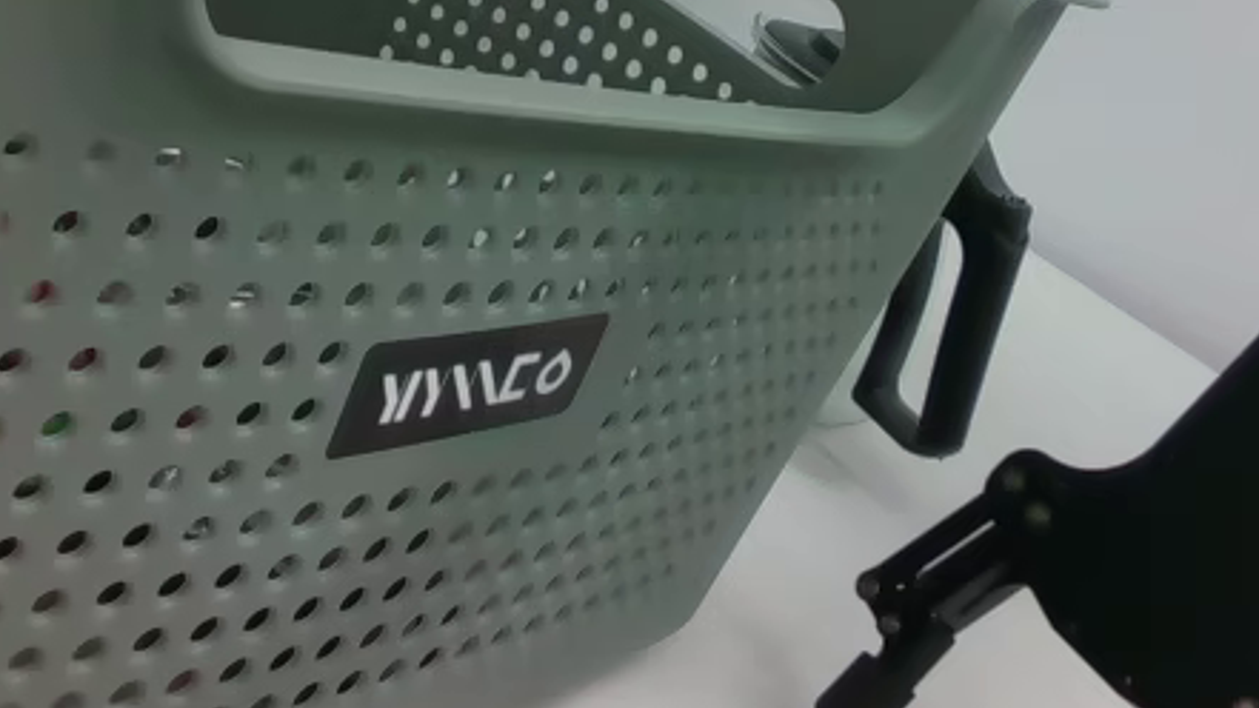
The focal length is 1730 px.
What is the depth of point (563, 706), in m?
0.399
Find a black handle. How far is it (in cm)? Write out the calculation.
Position in the image: (986, 215)
Edges: (900, 442), (995, 158)
Span in pixels = √((995 - 900)² + (442 - 158)²) = 299 px
Real span ≈ 10.0 cm
Distance = focal length × real span / span in pixels = 1730 × 10.0 / 299 = 57.9 cm
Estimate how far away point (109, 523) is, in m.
0.246
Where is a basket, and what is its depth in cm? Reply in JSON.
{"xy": [252, 395], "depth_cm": 25.2}
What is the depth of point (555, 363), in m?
0.303
